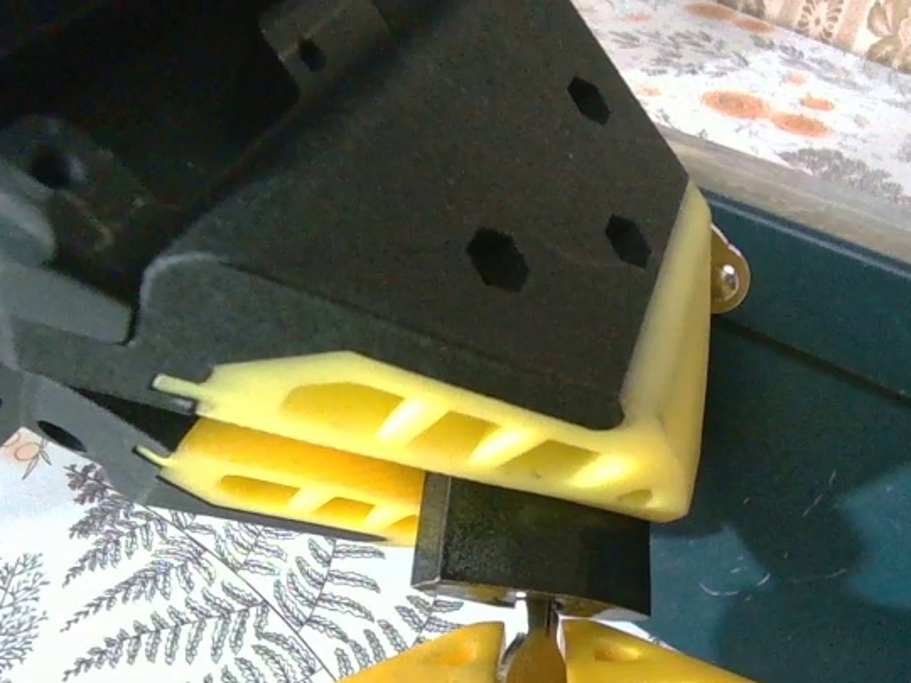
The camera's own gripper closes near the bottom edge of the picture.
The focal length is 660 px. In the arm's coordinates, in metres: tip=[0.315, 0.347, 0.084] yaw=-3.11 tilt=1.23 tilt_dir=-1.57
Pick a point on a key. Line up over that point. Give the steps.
Key: pixel (527, 666)
Where the gripper would land: (531, 655)
Error right in the image: about -0.001 m
Error up in the image: about -0.009 m
Image right, in the arm's axes = (cos(yaw), sin(yaw)) = (cos(-3.11), sin(-3.11)) = (-1.000, -0.032)
Image up, in the arm's axes = (-sin(yaw), cos(yaw)) = (0.032, -1.000)
Move = error right * image right + error up * image up = -0.001 * (-1.000, -0.032) + (-0.009) * (0.032, -1.000) = (0.001, 0.009) m
Target = tip + move = (0.315, 0.347) + (0.001, 0.009) = (0.316, 0.356) m
Length of the move = sqrt(0.001^2 + 0.009^2) = 0.009 m
Lined up already (within 0.02 m)? 0.009 < 0.02, so yes
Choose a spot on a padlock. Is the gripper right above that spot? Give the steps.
Padlock: pixel (535, 548)
Where the gripper would land: (531, 655)
Error right in the image: about -0.001 m
Error up in the image: about 0.000 m
Image right, in the arm's axes = (cos(yaw), sin(yaw)) = (cos(-3.11), sin(-3.11)) = (-1.000, -0.032)
Image up, in the arm's axes = (-sin(yaw), cos(yaw)) = (0.032, -1.000)
Move = error right * image right + error up * image up = -0.001 * (-1.000, -0.032) + 0.000 * (0.032, -1.000) = (0.001, 0.000) m
Target = tip + move = (0.315, 0.347) + (0.001, 0.000) = (0.316, 0.347) m
Length of the move = sqrt(0.001^2 + 0.000^2) = 0.001 m
Lined up (within 0.02 m)? 0.001 < 0.02, so yes
